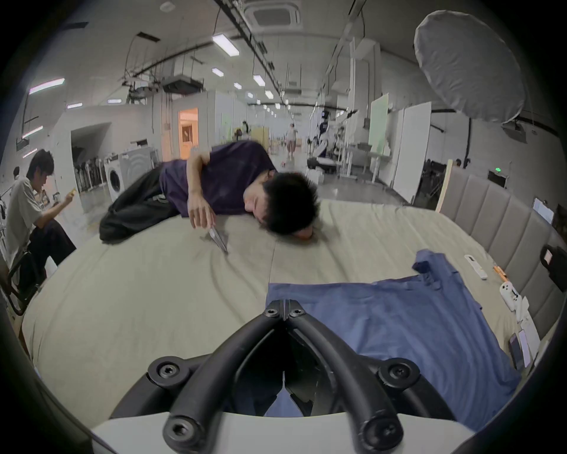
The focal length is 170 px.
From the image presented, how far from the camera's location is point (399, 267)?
16.08 inches

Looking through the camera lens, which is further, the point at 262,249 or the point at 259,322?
the point at 262,249

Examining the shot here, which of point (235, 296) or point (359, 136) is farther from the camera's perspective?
point (359, 136)

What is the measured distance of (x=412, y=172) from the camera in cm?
218.5

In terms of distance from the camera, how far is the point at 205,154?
0.568 m

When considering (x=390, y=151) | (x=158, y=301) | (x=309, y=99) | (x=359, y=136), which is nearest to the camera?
(x=158, y=301)

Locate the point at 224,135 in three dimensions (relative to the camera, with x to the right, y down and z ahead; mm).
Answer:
(-2452, -3792, 6001)

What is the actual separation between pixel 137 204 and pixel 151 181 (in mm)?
138

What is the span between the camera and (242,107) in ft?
18.661

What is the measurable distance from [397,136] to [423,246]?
3.387 metres

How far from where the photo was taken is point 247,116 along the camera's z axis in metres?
5.885

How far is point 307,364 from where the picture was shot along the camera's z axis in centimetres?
6.7

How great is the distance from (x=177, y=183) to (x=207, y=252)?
1.359 feet

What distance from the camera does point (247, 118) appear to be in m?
5.932

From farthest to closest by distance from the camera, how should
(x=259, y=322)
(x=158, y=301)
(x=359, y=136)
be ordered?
1. (x=359, y=136)
2. (x=158, y=301)
3. (x=259, y=322)

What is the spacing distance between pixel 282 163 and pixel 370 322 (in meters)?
5.031

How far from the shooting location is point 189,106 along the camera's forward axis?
16.223ft

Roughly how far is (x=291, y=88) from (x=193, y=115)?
4.147m

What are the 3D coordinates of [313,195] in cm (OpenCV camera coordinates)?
(9.5, -10.3, 52.1)

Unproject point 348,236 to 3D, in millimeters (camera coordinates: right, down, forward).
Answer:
(219, 30, 548)

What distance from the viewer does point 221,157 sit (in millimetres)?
573

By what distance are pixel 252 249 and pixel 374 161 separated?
14.632ft

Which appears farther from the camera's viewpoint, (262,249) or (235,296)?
(262,249)
